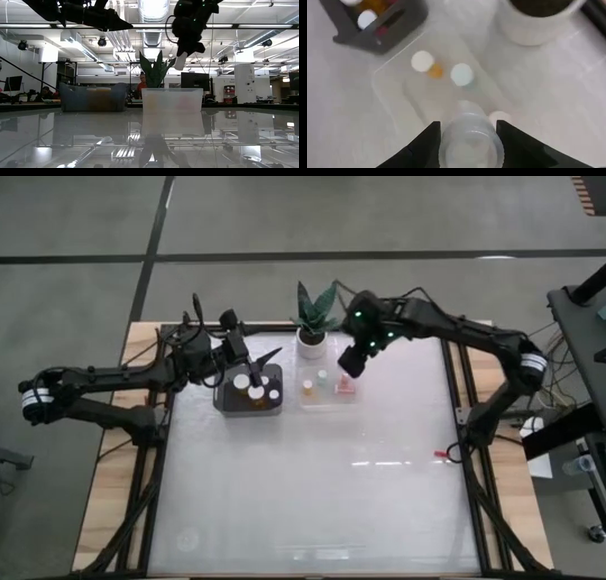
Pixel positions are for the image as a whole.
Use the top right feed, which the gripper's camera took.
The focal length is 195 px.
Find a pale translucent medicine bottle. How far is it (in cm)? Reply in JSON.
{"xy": [470, 149], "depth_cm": 8.8}
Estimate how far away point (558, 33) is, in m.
0.275
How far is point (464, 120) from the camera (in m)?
0.094
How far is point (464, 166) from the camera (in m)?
0.090
